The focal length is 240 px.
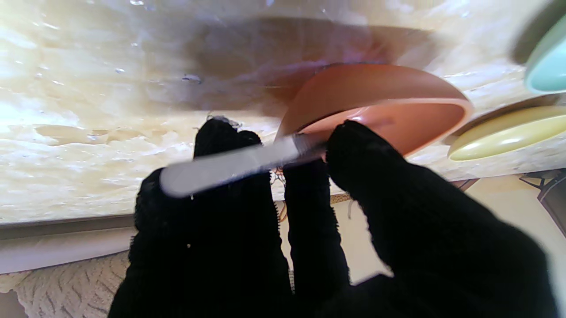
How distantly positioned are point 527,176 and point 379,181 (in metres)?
0.73

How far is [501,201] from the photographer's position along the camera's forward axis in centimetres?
50.9

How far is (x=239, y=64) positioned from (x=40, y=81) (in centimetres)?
9.0

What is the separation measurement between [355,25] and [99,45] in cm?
10.5

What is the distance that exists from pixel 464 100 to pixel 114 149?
0.21 m

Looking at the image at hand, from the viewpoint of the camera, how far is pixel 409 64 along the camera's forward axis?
13.1cm

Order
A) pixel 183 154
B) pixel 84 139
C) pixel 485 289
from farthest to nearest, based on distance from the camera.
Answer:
pixel 183 154
pixel 84 139
pixel 485 289

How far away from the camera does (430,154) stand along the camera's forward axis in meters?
0.31

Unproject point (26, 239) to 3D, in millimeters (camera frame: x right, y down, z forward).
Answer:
(-355, 118, 341)

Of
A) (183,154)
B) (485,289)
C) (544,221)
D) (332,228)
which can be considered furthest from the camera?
(544,221)

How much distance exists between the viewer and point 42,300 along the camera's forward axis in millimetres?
303

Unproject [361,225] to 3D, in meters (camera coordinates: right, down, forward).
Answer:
(0.174, 0.132, 0.473)

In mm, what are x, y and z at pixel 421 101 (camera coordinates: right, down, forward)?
(57, -21, 91)

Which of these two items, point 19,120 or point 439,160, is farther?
point 439,160

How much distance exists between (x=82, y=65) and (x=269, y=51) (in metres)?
0.08

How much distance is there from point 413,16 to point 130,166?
224 mm

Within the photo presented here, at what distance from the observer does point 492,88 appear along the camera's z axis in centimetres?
16.8

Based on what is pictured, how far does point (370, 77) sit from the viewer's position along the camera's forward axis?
0.10 m

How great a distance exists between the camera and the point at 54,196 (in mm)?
257

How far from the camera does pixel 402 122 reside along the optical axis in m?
0.15

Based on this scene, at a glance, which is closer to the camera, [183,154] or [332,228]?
[332,228]

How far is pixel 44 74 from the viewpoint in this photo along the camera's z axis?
104 mm

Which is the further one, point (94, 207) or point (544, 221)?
point (544, 221)
